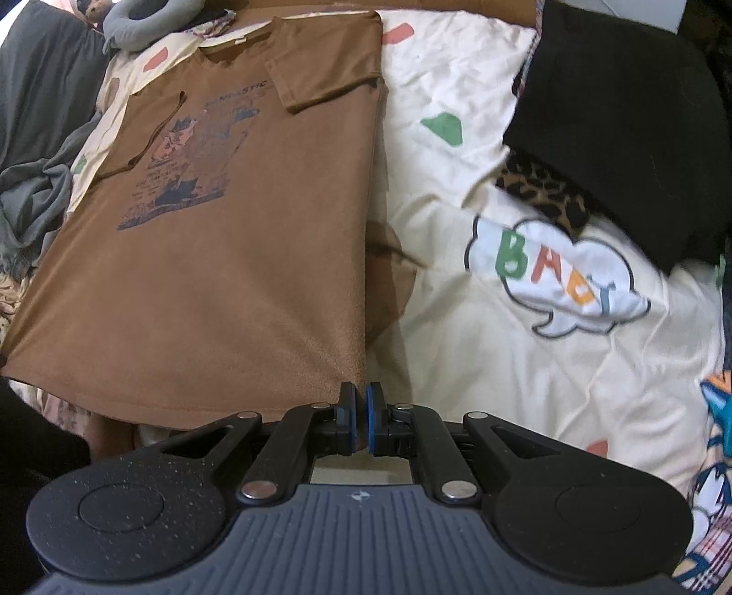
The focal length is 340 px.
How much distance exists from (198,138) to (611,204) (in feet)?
1.650

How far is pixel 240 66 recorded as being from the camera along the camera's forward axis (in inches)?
18.27

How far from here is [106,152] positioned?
51.8 centimetres

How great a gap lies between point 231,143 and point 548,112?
0.351 metres

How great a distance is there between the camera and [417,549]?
43mm

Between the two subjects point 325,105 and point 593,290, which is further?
point 325,105

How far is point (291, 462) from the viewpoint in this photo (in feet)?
0.217

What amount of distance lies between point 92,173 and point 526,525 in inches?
33.01

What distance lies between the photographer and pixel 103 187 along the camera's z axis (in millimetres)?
446

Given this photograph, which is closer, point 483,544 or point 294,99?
point 483,544

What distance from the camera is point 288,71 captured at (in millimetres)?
404

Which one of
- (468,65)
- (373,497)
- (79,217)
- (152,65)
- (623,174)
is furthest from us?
(152,65)

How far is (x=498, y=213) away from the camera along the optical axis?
29.4 cm

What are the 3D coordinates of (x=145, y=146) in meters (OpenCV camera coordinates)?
(-0.382, -0.291, 0.455)

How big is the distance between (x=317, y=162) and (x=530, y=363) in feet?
0.868

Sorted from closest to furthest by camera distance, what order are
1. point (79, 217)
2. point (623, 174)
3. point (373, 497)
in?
point (373, 497) < point (623, 174) < point (79, 217)

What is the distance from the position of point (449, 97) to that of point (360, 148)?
0.157 meters

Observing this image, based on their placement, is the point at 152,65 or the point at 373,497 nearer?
the point at 373,497

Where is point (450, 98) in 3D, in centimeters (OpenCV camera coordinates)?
(10.5, -25.9, 34.6)

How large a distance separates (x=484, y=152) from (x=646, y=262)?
20.2cm

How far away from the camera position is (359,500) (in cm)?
5.5

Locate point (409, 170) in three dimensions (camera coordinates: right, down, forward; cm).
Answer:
(4.7, -14.7, 33.0)

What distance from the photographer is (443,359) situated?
279mm
